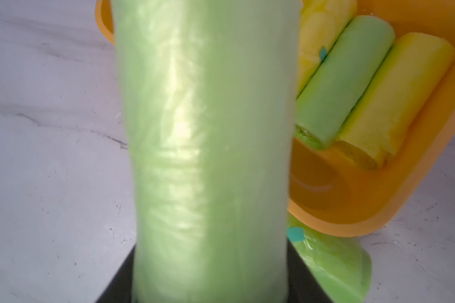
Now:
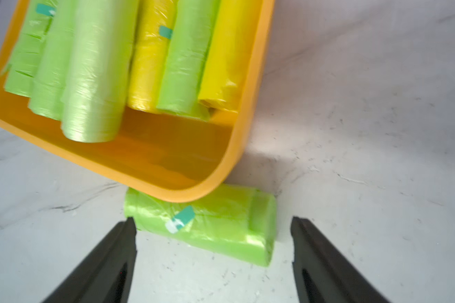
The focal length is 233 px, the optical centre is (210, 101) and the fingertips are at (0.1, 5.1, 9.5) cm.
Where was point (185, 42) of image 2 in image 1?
[345, 77]
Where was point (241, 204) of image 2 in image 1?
[354, 253]
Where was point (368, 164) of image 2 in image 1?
[446, 265]
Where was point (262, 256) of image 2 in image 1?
out of view
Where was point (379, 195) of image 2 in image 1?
[446, 295]
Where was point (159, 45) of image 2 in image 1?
[314, 62]
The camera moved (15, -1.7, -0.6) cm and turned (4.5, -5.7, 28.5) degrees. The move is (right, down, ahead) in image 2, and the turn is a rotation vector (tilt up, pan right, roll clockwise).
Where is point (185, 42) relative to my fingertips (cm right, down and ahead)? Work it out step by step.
In image 1: (345, 77)
Lens distortion: small
Without the rotation = (345, 77) rotated by (-4.5, 5.7, -28.5) degrees = (349, 24)
Disparity in x = 349 - 185 = 164 px
Pixels from centre = 349 - 210 = 139 px
Depth = (focal length × move right - pixels from centre × move ahead) / disparity = (233 × 15 - 139 × (-0.6)) / 164 = (3495 - (-83.4)) / 164 = 3578.4 / 164 = 21.8 cm
Right of the camera ≈ -2.3 cm
Down from the camera ≈ -5.1 cm
From the fingertips = (right, down, depth) - fingertips = (-2.3, -5.1, 21.8) - (0.1, 5.1, 9.5) = (-2.4, -10.2, 12.3) cm
If I closed now, would that point be between the fingertips? no
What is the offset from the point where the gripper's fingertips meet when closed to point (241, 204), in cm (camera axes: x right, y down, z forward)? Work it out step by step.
In image 1: (354, 253)
Lens distortion: small
Without the rotation = (354, 253) rotated by (-4.5, 5.7, -28.5) degrees = (465, 187)
Disparity in x = 465 - 241 = 224 px
Pixels from centre = 465 - 210 = 255 px
Depth = (focal length × move right - pixels from centre × move ahead) / disparity = (233 × 15 - 255 × (-0.6)) / 224 = (3495 - (-153)) / 224 = 3648 / 224 = 16.3 cm
Right of the camera ≈ 2.2 cm
Down from the camera ≈ 6.7 cm
From the fingertips = (right, down, depth) - fingertips = (2.2, 6.7, 16.3) - (0.1, 5.1, 9.5) = (2.1, 1.6, 6.8) cm
If I closed now, would that point be between the fingertips? no
